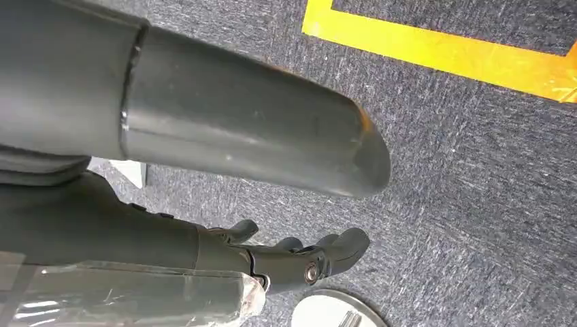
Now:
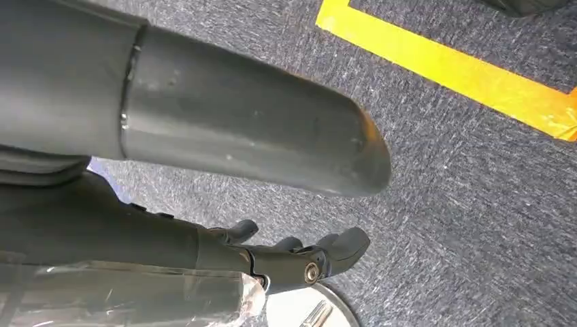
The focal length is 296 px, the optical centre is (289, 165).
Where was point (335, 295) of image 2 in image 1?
[361, 302]
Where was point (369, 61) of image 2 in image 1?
[360, 58]
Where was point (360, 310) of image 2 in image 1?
[390, 316]
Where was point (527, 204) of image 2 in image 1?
[545, 175]
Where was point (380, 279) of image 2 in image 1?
[405, 279]
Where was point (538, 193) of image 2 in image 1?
[554, 161]
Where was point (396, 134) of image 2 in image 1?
[398, 126]
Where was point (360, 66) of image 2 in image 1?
[351, 64]
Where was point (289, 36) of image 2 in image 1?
[278, 48]
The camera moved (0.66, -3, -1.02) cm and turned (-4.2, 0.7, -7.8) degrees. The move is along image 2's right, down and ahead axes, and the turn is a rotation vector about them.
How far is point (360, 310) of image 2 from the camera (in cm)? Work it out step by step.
Match in image 1: (390, 316)
Lens distortion: small
Without the rotation = (390, 316) rotated by (4.2, -0.7, 7.8) degrees = (363, 301)
Shift in y = 301 - 310 = -9 px, too small to triangulate
Estimated depth ≈ 76.5 cm
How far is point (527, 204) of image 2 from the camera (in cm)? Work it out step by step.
Match in image 1: (545, 175)
Lens distortion: small
Without the rotation = (545, 175) rotated by (4.2, -0.7, 7.8) degrees = (536, 187)
Shift in y = 187 - 204 = -17 px
Pixels from centre = 187 - 165 = 22 px
Depth = (focal length · move down - pixels from centre · move ahead) / shift = (296 · (-3) - 22 · (-1.02)) / (-17) = (-888 - (-22.44)) / (-17) = -865.56 / (-17) = 50.9 cm
